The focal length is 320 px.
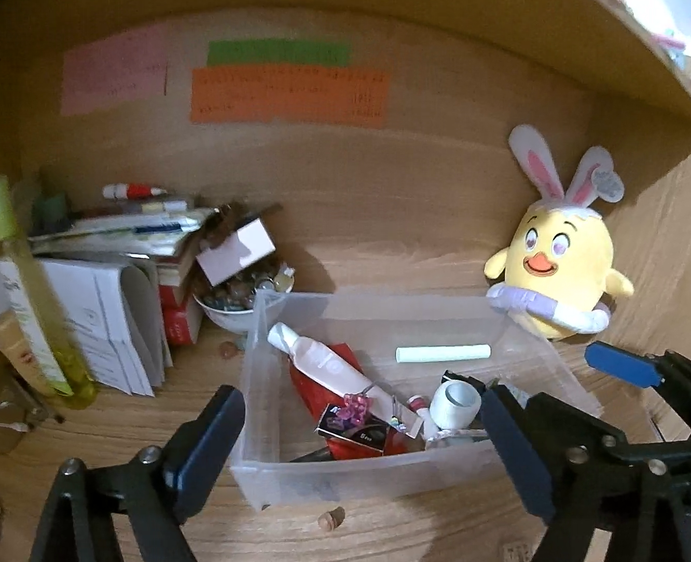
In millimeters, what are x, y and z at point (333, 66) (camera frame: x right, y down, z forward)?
(-16, -225, 278)

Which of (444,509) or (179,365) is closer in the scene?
(444,509)

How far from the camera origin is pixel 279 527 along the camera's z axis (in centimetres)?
16.6

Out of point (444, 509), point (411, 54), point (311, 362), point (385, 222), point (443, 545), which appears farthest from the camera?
point (385, 222)

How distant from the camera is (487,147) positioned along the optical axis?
1.155ft

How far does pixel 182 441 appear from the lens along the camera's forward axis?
74 millimetres

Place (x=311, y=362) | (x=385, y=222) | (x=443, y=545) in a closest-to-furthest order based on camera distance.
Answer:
(x=443, y=545)
(x=311, y=362)
(x=385, y=222)

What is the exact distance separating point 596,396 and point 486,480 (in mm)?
203

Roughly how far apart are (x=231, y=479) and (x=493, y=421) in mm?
197

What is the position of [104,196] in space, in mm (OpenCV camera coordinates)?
(-282, -102, 283)

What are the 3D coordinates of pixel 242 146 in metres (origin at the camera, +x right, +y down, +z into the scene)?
(-0.111, -0.144, 0.306)

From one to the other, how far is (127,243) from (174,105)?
0.17 meters

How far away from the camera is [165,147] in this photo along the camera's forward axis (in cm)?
28.5

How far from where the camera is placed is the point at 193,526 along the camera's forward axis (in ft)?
0.50

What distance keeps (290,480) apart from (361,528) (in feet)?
0.25

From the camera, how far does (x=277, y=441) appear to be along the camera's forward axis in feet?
0.74

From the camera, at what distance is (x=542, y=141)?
1.060ft

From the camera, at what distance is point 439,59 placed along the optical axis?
0.936 feet

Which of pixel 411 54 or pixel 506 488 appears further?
pixel 411 54

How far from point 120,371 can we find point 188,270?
0.379 ft

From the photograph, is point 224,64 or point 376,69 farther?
point 376,69

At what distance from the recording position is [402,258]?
1.366ft

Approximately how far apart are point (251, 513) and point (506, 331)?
0.30m
